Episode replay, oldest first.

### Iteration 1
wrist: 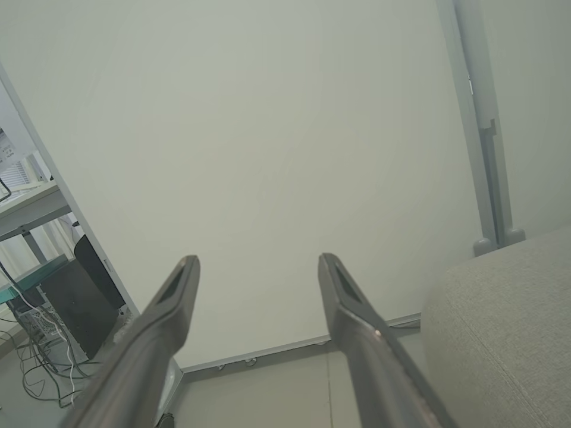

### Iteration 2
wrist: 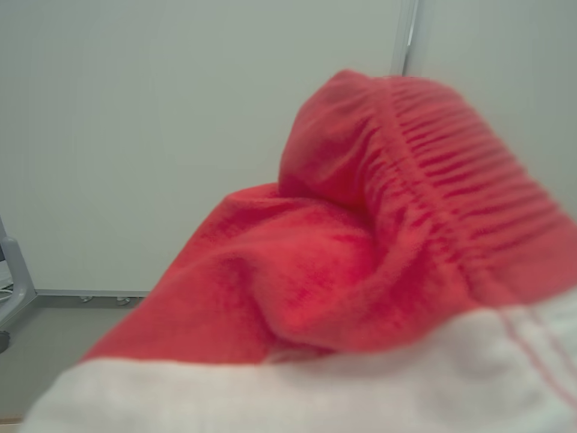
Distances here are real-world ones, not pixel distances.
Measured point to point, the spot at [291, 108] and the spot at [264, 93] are seventy-one millimetres apart.
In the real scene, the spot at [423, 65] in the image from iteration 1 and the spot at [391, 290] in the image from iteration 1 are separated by five hundred thirty-five millimetres, point to point.
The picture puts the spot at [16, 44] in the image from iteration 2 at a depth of five hundred eighty-four millimetres.
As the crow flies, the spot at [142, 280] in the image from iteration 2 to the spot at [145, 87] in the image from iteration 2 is five hundred twelve millimetres.
